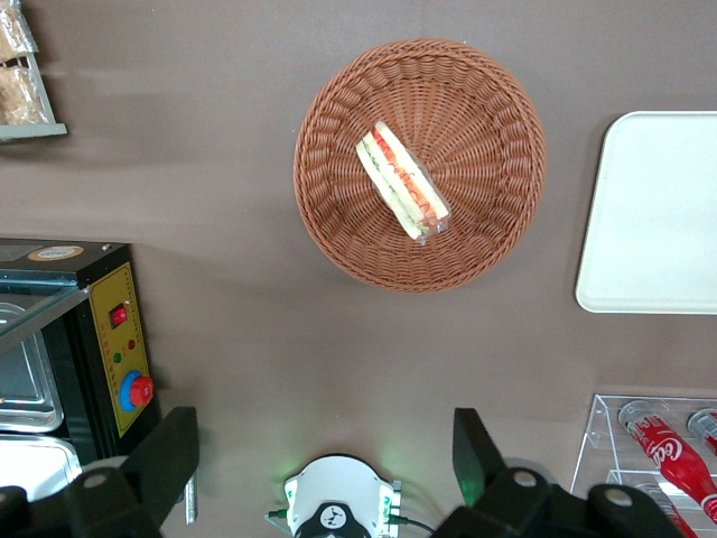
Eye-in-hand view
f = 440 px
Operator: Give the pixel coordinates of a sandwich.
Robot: (403, 182)
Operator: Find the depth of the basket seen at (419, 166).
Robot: 475mm
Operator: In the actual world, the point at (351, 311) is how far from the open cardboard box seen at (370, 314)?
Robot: I can't answer that: there isn't an open cardboard box in the photo.
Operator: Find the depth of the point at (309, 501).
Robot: 661mm
